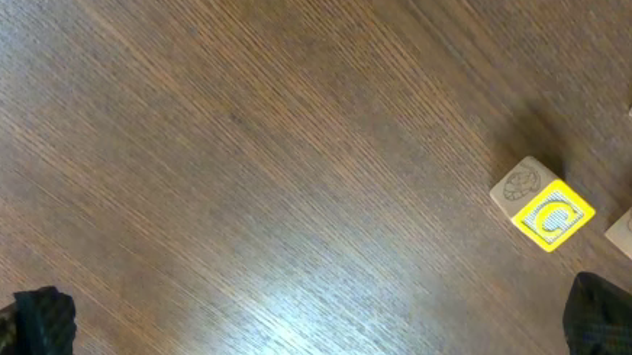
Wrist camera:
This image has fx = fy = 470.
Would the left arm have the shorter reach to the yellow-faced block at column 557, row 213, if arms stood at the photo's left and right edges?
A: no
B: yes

A: no

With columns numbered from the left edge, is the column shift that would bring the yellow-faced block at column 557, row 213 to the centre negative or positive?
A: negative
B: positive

A: negative

